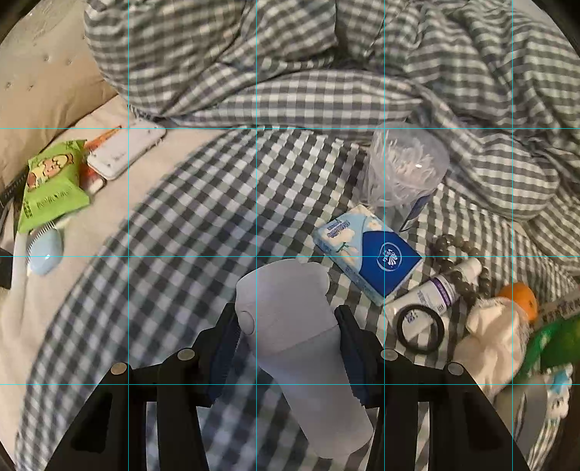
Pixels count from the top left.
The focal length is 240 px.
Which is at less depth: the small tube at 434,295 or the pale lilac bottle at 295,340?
the pale lilac bottle
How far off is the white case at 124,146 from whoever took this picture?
about 23.1 centimetres
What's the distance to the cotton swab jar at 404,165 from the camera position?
about 15.1 centimetres
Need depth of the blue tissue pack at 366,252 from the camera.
about 16.5 centimetres
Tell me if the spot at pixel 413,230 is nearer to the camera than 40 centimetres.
yes
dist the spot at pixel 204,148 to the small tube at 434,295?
about 25.6 centimetres
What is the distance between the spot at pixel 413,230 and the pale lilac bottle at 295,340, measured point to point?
about 17.0 centimetres
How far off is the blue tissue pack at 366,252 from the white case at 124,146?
about 29.9 centimetres
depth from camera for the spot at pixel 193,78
about 20.6 centimetres
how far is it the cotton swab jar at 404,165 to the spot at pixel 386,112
about 10.4 centimetres
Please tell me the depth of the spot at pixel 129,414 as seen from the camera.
about 4.1 centimetres
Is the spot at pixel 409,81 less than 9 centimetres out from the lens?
no
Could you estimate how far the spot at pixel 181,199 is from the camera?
about 18.9 centimetres
